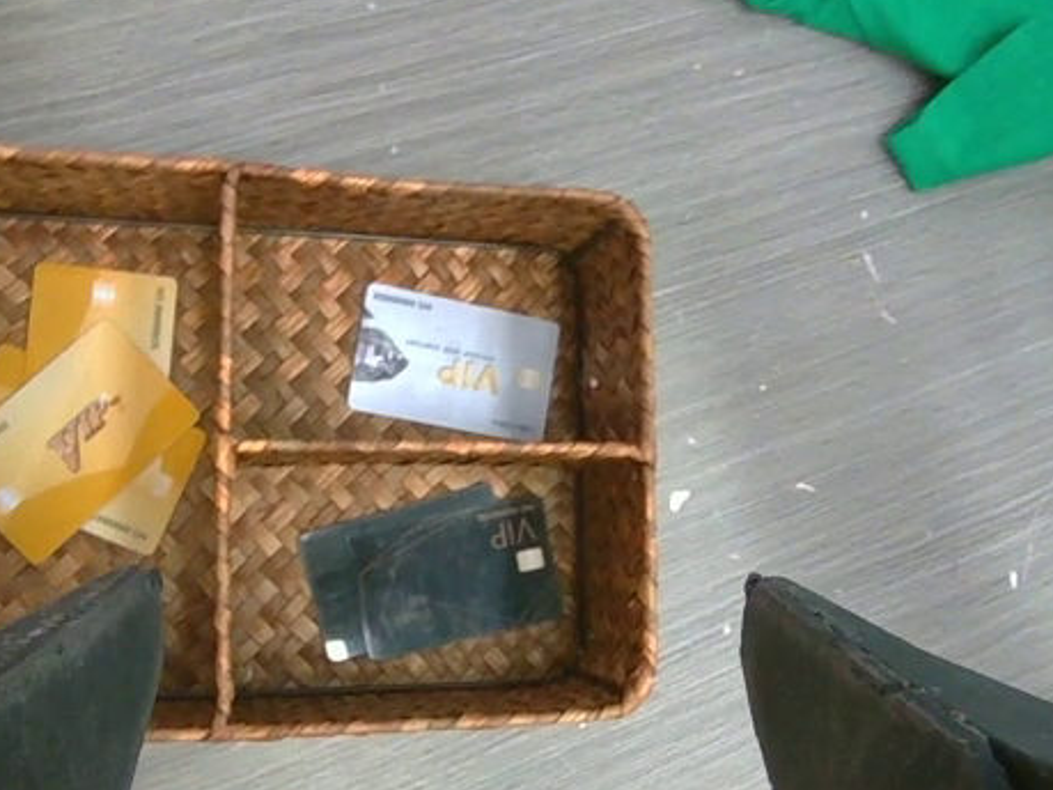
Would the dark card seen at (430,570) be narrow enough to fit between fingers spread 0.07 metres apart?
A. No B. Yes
B.
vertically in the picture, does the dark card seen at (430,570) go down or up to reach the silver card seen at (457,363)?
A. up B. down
A.
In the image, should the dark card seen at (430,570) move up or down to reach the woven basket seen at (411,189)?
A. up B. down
A.
